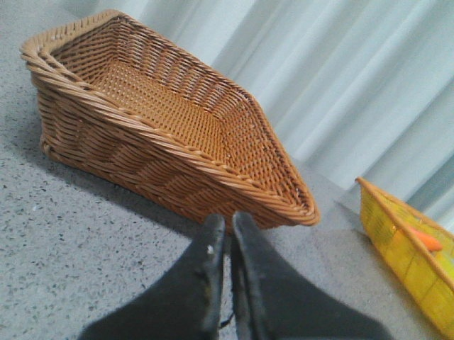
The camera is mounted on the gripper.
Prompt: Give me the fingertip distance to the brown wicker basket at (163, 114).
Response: ~31.0 cm

